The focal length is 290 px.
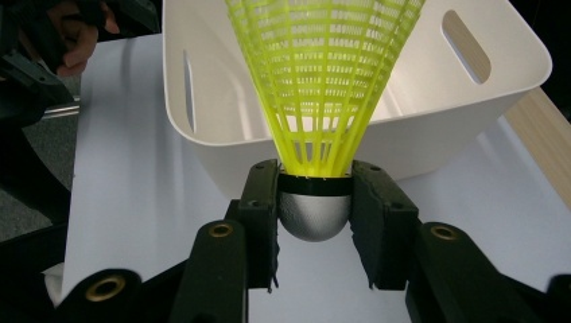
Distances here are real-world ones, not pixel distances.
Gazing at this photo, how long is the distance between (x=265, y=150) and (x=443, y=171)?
0.235 meters

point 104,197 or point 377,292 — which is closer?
point 377,292

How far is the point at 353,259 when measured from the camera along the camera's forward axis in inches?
10.98

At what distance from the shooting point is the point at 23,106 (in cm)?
28.4

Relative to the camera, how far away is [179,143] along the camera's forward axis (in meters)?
0.336

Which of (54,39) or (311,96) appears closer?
(311,96)

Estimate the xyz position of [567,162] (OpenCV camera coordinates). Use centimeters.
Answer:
(34.2, 0.0, 35.1)

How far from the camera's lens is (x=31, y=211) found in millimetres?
1014

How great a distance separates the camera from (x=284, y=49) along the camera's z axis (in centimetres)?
7.9

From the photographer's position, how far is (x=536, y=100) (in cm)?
39.4

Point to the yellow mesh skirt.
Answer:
[323,74]

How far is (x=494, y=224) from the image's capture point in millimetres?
294

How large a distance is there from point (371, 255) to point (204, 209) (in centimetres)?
24.6

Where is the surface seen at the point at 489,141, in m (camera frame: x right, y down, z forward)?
(0.238, -0.024, 0.336)

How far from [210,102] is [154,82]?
0.412ft

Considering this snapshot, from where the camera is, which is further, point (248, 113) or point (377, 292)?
point (248, 113)

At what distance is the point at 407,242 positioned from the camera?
2.88 inches

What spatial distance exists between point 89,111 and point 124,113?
0.044 metres

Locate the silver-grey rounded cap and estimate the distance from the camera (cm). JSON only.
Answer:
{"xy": [314, 214], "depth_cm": 9.2}
